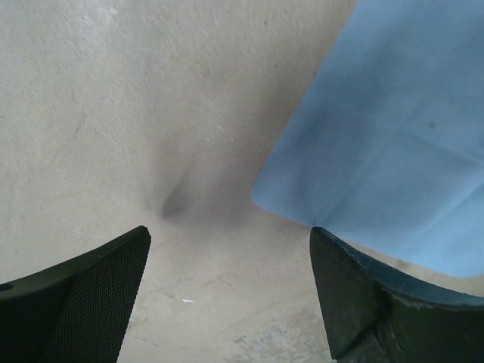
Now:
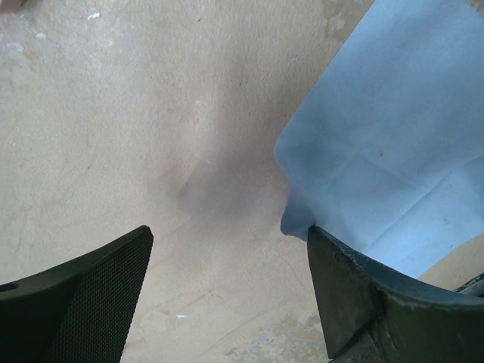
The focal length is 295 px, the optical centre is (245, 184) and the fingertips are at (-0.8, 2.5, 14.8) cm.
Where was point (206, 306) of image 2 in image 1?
[214, 292]
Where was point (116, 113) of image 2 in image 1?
[107, 61]
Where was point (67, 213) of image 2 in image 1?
[58, 183]
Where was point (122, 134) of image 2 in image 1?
[115, 89]
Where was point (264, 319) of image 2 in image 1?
[278, 310]
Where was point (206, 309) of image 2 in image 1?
[214, 296]
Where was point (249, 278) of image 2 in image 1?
[264, 267]
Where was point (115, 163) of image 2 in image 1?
[108, 126]
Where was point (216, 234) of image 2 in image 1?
[227, 215]
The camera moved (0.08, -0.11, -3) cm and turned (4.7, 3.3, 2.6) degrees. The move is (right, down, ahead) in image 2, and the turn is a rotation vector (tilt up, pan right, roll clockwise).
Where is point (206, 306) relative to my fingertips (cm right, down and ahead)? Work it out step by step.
In image 1: (214, 292)
Lens distortion: small
With the camera's turn undone = (214, 292) rotated by (-4.7, -3.3, -2.6) degrees = (201, 323)
Disparity in y = 323 - 306 = 17 px
Pixels from centre = 323 - 184 = 139 px
Depth = (focal length * move down - pixels from centre * move ahead) / disparity = (295 * (-0.11) - 139 * (-3)) / 17 = (-32.45 - (-417)) / 17 = 384.55 / 17 = 22.6 cm
Right of the camera = (x - centre x) * depth / focal length = (206 - 245) * 22.6 / 295 = -3.0 cm
Down from the camera = (y - centre y) * depth / focal length = (306 - 184) * 22.6 / 295 = 9.3 cm
Offset = (right, down, depth) - fingertips = (-3.0, 9.3, 22.6) - (-0.8, 2.5, 14.8) = (-2.2, 6.8, 7.8) cm
If I closed now, would that point be between the fingertips? no
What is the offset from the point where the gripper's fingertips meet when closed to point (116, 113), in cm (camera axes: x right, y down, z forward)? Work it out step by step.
In image 1: (107, 61)
Lens distortion: small
With the camera's turn undone = (107, 61) rotated by (-4.7, -3.3, -2.6) degrees = (85, 92)
Disparity in x = 85 - 116 = -31 px
Pixels from centre = 85 - 245 = -160 px
Depth = (focal length * move right - pixels from centre * move ahead) / disparity = (295 * 0.08 - (-160) * (-3)) / (-31) = (23.6 - 480) / (-31) = -456.4 / (-31) = 14.7 cm
Right of the camera = (x - centre x) * depth / focal length = (116 - 245) * 14.7 / 295 = -6.4 cm
Down from the camera = (y - centre y) * depth / focal length = (113 - 184) * 14.7 / 295 = -3.5 cm
Offset = (right, down, depth) - fingertips = (-6.4, -3.5, 14.7) - (-0.8, 2.5, 14.8) = (-5.6, -6.0, -0.1) cm
If I closed now, would that point be between the fingertips? no
